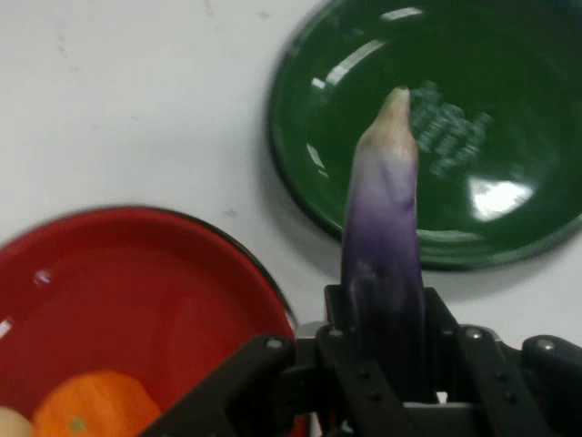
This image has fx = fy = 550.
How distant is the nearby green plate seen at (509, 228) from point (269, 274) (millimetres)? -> 144
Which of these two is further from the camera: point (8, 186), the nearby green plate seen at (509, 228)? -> point (8, 186)
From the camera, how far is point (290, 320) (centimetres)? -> 30.1
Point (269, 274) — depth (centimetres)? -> 31.2
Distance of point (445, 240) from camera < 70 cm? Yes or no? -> Yes.
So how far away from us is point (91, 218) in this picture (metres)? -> 0.349
